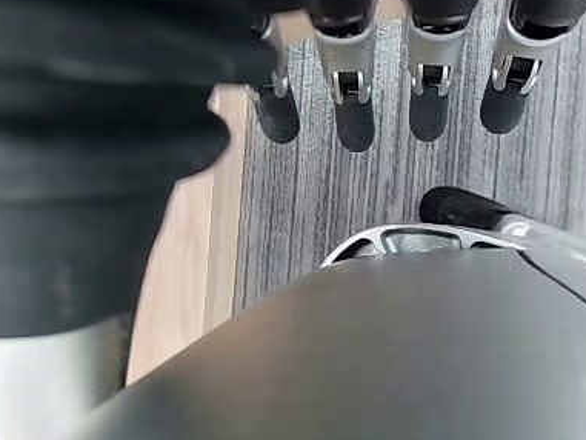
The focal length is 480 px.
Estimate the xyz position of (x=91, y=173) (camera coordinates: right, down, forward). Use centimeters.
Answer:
(-1.9, -0.4, 4.9)

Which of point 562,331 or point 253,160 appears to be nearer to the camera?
point 562,331

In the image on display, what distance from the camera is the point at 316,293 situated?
137 mm

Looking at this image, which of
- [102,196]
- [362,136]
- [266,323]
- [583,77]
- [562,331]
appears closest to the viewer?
[102,196]

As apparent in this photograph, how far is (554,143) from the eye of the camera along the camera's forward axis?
1.841 feet

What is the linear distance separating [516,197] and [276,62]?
1.839 feet

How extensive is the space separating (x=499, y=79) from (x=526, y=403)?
0.431 feet

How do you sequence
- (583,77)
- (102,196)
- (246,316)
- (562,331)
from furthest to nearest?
(583,77), (246,316), (562,331), (102,196)

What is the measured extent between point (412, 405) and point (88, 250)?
0.151ft

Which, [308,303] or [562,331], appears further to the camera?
[308,303]

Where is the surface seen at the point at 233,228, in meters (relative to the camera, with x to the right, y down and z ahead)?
(-0.082, 0.012, 0.678)

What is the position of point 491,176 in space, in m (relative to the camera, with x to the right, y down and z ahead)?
(0.245, -0.054, 0.584)

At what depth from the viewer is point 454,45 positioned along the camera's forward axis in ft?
0.494

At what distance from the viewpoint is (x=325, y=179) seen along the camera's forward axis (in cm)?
66.0

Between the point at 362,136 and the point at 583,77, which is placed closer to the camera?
the point at 362,136

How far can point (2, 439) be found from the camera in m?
0.070

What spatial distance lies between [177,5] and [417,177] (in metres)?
0.594

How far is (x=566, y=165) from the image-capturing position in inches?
21.86

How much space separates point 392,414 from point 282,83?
5.01 inches

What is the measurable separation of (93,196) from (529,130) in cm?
61.4

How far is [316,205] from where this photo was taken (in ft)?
2.173

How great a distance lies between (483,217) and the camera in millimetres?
556

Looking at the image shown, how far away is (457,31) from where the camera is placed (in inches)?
5.68
